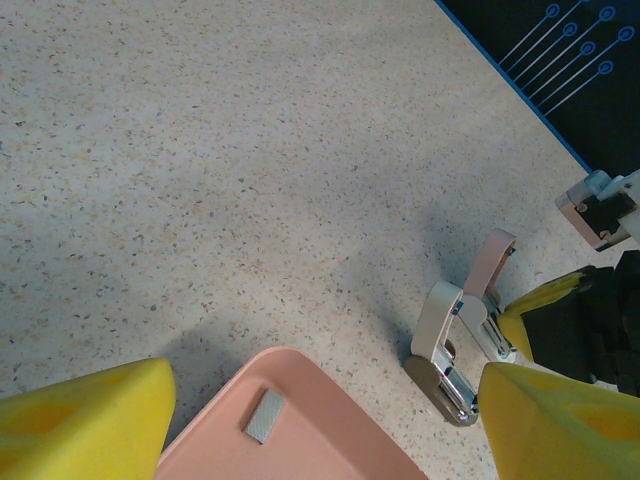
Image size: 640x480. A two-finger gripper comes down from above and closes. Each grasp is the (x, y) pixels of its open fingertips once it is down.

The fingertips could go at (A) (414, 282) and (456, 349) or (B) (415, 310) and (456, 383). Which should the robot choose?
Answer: A

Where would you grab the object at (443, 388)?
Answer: [[393, 277], [484, 382]]

